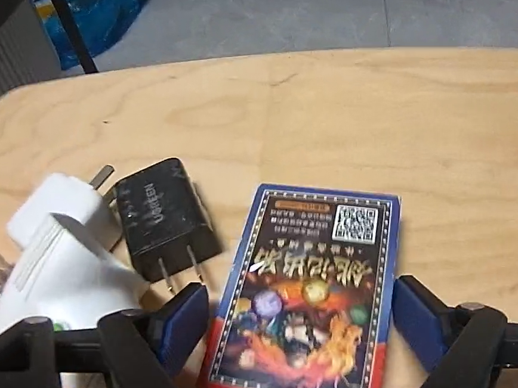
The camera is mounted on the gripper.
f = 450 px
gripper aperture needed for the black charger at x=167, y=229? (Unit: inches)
1.4 in.
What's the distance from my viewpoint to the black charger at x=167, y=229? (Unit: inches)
6.6 in.
